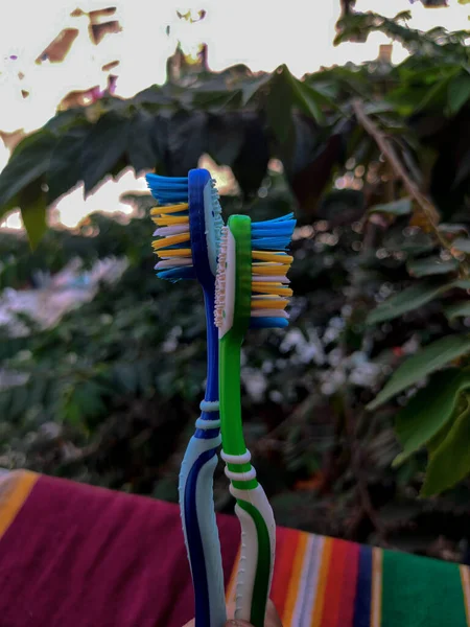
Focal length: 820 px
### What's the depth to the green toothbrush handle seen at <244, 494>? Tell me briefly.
Somewhere near 21.8 cm.

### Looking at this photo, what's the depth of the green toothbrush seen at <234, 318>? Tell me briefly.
That's 21.6 cm.

